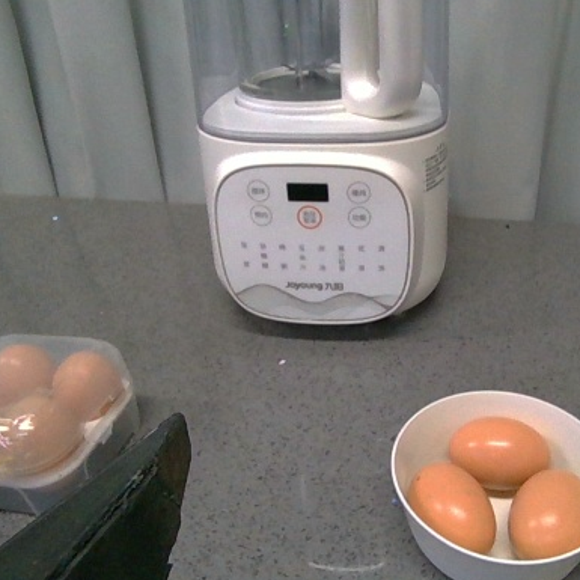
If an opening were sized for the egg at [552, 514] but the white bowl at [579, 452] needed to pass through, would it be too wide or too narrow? too narrow
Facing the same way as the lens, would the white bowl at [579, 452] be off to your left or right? right
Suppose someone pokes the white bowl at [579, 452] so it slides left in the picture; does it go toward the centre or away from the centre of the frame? toward the centre
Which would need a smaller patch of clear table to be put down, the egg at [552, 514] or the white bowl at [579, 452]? the egg
